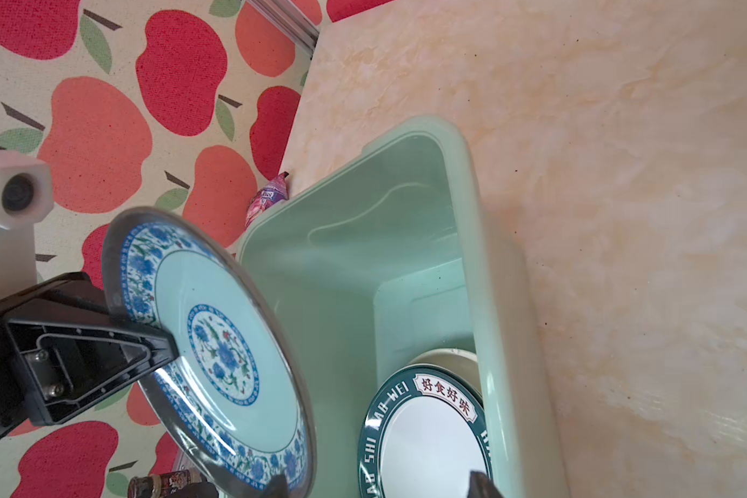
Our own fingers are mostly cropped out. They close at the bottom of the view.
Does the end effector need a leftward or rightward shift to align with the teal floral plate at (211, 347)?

To center on the teal floral plate at (211, 347), the arm must translate left.

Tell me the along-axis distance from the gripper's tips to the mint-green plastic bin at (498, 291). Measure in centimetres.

Along the gripper's pointing direction, the mint-green plastic bin at (498, 291) lies ahead of the fingertips by 11.4 cm.

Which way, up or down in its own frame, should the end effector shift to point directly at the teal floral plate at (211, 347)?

For pointing at the teal floral plate at (211, 347), the required vertical shift in the gripper's own frame is down.

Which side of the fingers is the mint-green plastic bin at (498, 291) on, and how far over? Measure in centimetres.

Lining my fingers up with the mint-green plastic bin at (498, 291) takes a sideways move of 6.6 cm right.

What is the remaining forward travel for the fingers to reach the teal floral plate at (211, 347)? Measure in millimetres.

In the gripper's forward direction, the gap from the tips to the teal floral plate at (211, 347) measures 93 mm.

